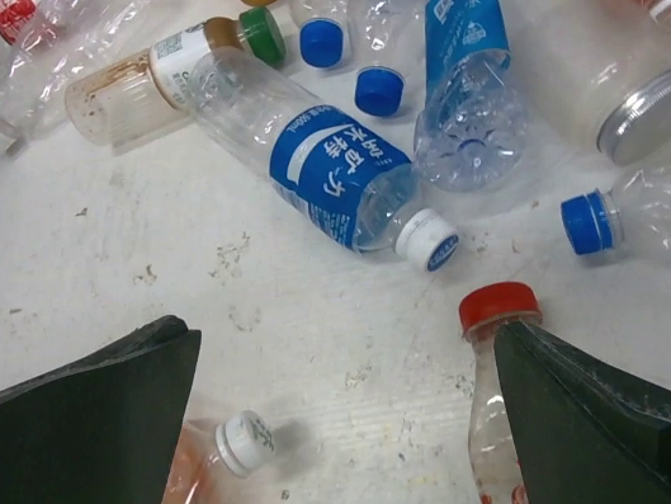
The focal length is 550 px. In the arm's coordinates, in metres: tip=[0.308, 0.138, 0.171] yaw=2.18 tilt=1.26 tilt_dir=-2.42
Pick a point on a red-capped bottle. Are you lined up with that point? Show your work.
Red-capped bottle: pixel (490, 414)
Spot straight below the gripper: (454, 401)
Error right in the image ≈ 0.021 m
Error up in the image ≈ -0.010 m
Image right, in the arm's axes = (cos(yaw), sin(yaw)) = (cos(2.18), sin(2.18)) = (-0.572, 0.820)
Image up, in the arm's axes = (-sin(yaw), cos(yaw)) = (-0.820, -0.572)
Move = error right * image right + error up * image up = 0.021 * (-0.572, 0.820) + (-0.010) * (-0.820, -0.572) = (-0.004, 0.023) m
New position = tip + move = (0.308, 0.138) + (-0.004, 0.023) = (0.304, 0.161) m
Distance to move = sqrt((-0.004)^2 + 0.023^2) = 0.023 m
Lined up (within 0.02 m)? 0.023 >= 0.02, so no
